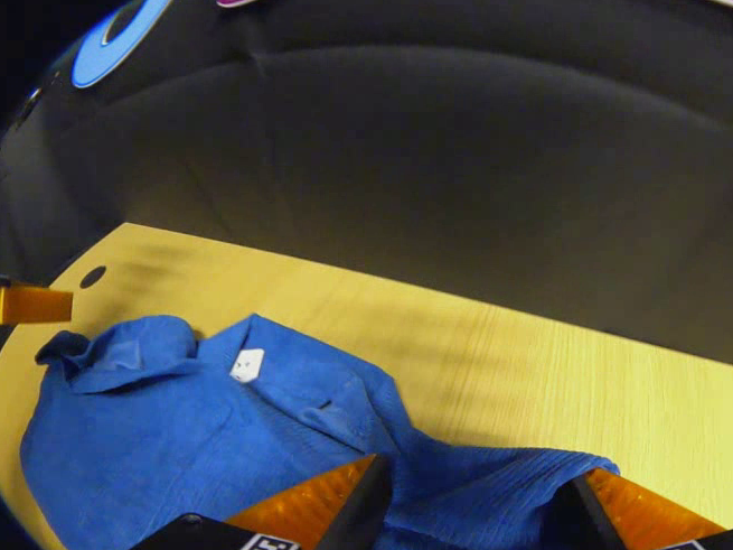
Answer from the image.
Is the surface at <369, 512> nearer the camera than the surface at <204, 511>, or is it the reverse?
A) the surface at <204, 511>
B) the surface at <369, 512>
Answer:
B
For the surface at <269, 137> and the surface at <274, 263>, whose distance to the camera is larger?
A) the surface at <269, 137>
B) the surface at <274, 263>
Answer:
B
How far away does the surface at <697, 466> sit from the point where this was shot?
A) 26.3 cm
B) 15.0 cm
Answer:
B
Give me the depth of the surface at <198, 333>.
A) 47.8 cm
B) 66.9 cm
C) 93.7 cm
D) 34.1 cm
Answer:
D
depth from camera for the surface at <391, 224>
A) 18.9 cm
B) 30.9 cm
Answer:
B
